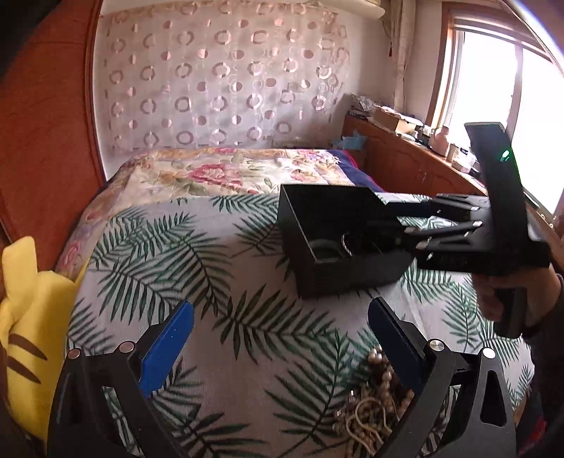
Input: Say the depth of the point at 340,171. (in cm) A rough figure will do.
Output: 123
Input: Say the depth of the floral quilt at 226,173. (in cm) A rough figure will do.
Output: 105
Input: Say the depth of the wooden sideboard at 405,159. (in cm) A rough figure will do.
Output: 139
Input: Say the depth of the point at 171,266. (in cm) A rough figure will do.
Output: 22
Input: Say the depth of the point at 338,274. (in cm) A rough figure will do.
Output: 19
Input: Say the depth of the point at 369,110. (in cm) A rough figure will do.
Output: 169
